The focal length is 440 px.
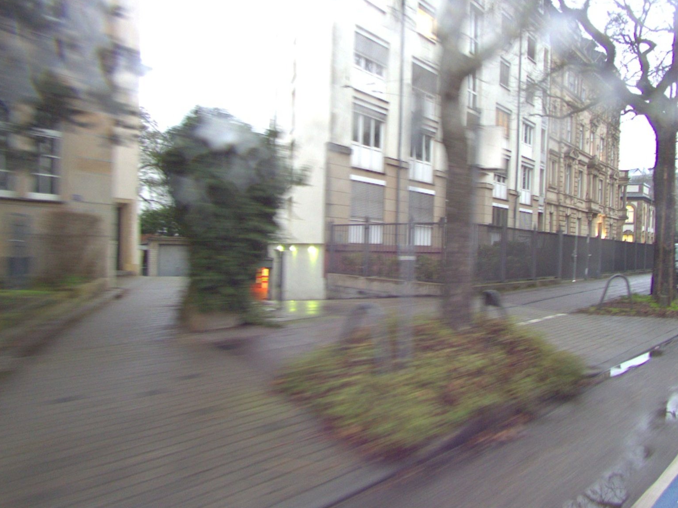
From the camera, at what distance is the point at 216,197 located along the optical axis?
619 cm

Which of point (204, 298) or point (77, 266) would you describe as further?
point (77, 266)

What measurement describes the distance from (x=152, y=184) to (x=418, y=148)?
3798mm

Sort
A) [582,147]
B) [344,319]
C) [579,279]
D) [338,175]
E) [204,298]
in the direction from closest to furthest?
[204,298] < [344,319] < [338,175] < [579,279] < [582,147]

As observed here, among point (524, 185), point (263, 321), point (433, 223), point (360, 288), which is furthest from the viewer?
point (524, 185)

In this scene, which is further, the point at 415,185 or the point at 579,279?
the point at 579,279

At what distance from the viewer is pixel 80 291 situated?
882cm

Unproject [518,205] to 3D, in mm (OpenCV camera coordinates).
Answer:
(11431, -2944, 27685)

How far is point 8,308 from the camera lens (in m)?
5.87

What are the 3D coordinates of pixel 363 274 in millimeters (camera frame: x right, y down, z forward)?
(831, 687, 15026)

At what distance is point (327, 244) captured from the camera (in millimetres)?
16340

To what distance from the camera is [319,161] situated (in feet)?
57.7

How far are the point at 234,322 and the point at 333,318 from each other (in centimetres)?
186

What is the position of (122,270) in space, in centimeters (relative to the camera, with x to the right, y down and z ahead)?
(-836, 63, 1700)

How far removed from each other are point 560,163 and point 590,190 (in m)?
7.14

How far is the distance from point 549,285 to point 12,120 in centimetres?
1564

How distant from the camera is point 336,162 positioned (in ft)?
54.4

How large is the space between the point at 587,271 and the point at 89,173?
1960 cm

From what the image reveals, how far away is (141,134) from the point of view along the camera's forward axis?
19.0 ft

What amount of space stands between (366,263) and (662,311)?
8.28 meters

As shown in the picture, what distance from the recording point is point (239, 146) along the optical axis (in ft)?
20.6

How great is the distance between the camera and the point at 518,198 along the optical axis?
27669 millimetres
